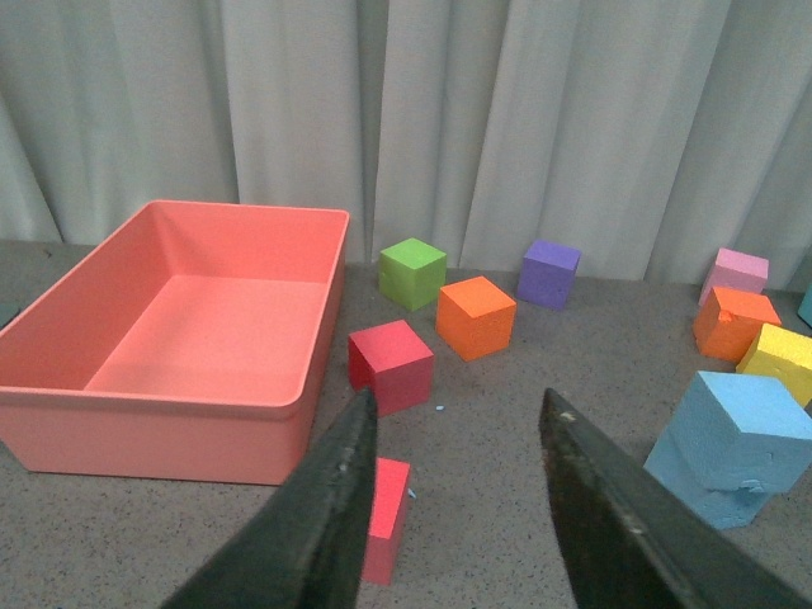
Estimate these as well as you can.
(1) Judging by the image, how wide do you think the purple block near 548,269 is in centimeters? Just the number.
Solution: 6.3
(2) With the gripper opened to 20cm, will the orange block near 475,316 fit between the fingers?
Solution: yes
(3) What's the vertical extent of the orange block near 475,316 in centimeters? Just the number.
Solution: 6.3
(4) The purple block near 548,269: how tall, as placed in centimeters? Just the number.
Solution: 6.5
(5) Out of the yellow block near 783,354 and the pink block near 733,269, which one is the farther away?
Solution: pink block
